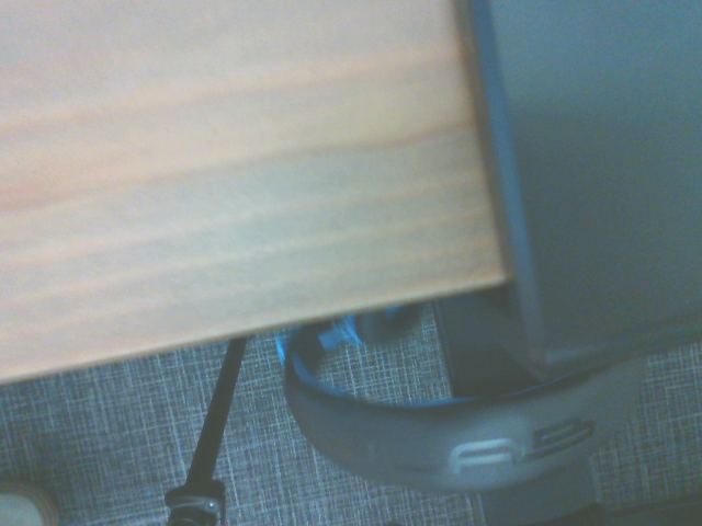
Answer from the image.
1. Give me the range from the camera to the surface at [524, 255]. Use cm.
9.4 cm
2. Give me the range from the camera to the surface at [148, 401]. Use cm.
90.6 cm
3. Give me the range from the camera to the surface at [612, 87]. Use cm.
9.0 cm
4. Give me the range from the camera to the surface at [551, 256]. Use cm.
9.4 cm
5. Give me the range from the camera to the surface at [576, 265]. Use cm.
9.4 cm
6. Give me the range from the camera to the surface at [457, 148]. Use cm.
9.9 cm
